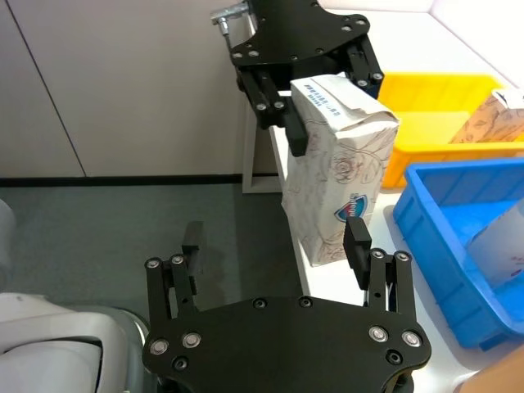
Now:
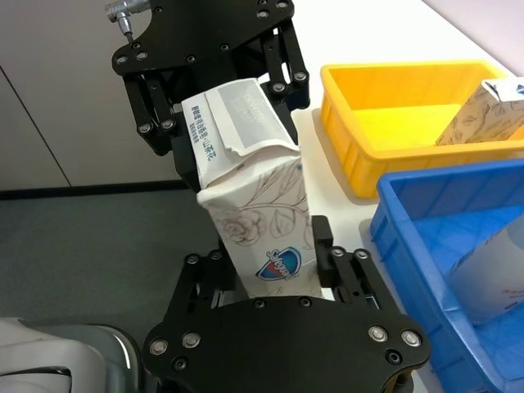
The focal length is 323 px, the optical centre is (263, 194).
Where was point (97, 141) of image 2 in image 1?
[115, 133]
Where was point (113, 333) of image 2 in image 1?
[129, 315]
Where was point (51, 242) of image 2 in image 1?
[64, 230]
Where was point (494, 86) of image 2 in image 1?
[503, 95]
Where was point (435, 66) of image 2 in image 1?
[449, 77]
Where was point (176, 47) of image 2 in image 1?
[282, 49]
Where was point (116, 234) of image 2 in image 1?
[128, 224]
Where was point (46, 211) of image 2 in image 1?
[59, 200]
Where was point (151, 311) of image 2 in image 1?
hidden
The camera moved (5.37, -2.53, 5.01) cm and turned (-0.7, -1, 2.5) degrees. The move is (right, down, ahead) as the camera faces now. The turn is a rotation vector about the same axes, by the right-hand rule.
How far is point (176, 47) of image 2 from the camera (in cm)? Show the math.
Same point in image 1: (282, 49)
Lens distortion: small
Without the rotation = (282, 49) rotated by (0.7, 1, -2.5) degrees = (281, 43)
Shift in x = 281 - 176 = 105 px
Pixels from centre = 281 - 263 = 18 px
Depth = (focal length * move right - pixels from centre * move ahead) / shift = (323 * 5.37 - 18 * 5.01) / 105 = (1734.51 - 90.18) / 105 = 1644.33 / 105 = 15.7 cm
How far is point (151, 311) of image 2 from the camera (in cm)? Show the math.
Same point in image 1: hidden, so can't triangulate
Depth ≈ 96.4 cm
